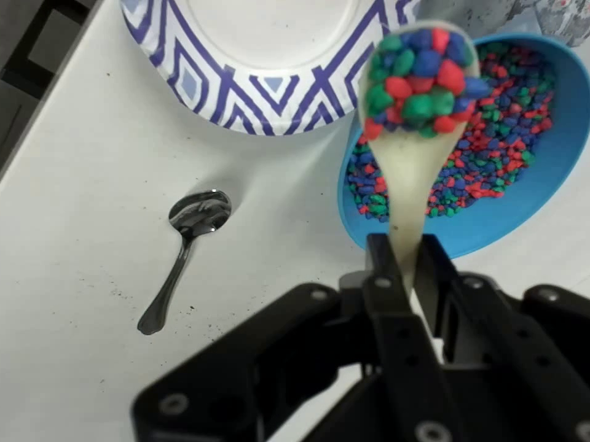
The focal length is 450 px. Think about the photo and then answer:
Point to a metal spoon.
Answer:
[168,288]

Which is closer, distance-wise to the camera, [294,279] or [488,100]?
[488,100]

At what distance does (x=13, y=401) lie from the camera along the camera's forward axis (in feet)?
1.483

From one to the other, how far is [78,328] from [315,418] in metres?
0.369

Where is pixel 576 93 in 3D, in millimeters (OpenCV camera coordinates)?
(177, -80, 274)

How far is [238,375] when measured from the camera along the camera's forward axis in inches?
3.57

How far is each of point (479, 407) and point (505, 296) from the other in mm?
53

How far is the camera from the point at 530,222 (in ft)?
1.464

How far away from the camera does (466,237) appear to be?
1.142ft

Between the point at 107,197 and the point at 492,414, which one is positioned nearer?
the point at 492,414

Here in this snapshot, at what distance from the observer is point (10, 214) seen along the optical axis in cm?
31.3

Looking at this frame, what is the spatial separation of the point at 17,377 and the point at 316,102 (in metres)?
0.378

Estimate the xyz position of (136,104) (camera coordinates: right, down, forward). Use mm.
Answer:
(-96, -71, 280)

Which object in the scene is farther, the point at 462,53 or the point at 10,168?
the point at 10,168

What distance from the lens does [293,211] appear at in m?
0.367

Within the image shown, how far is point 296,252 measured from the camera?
400mm

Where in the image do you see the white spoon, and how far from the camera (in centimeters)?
[410,163], 14.8 centimeters

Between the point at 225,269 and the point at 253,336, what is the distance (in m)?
0.296

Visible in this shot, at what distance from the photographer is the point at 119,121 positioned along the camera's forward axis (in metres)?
0.285

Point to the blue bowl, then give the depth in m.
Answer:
(565, 138), 0.303 m
